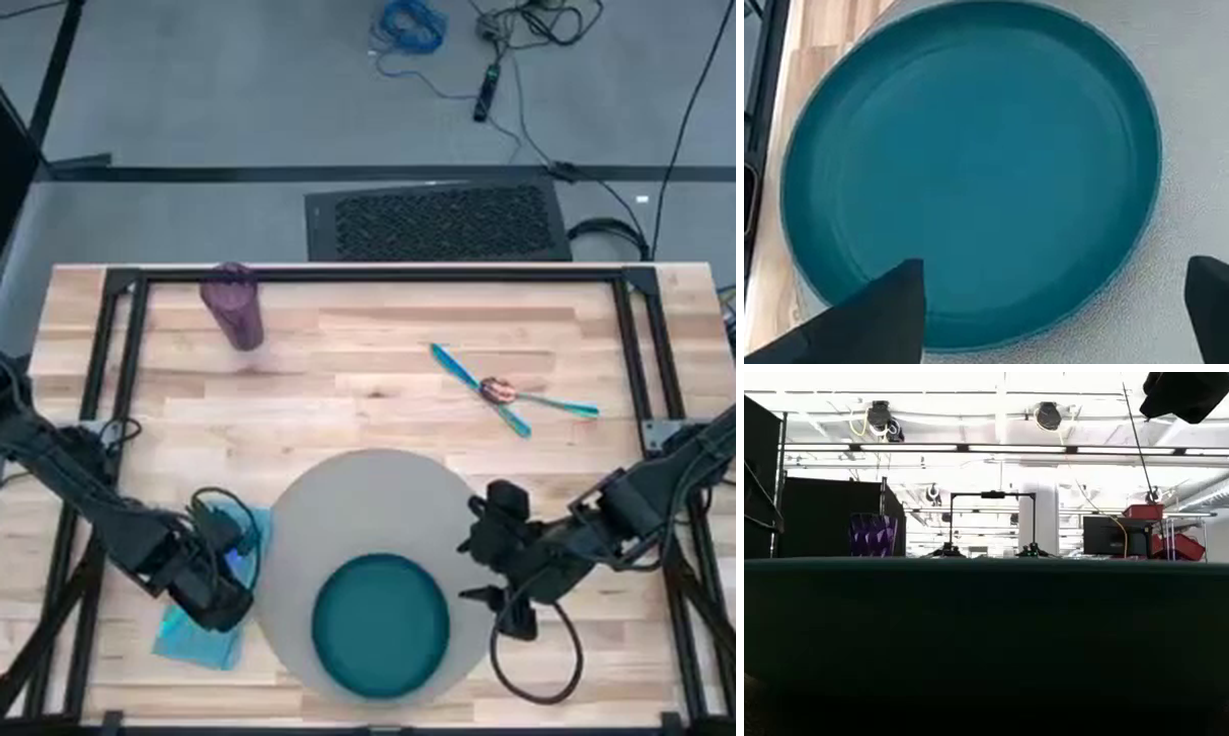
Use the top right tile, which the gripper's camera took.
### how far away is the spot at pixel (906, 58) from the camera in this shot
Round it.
Close to 32 centimetres.

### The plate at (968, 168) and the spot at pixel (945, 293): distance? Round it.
About 7 centimetres apart.

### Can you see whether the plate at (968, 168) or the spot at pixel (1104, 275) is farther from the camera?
The plate at (968, 168), it's more distant.

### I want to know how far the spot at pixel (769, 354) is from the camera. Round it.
It's roughly 7 centimetres from the lens.

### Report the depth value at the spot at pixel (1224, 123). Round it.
The camera is 28 centimetres from the spot at pixel (1224, 123).

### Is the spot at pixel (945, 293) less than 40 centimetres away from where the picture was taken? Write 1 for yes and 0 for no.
1

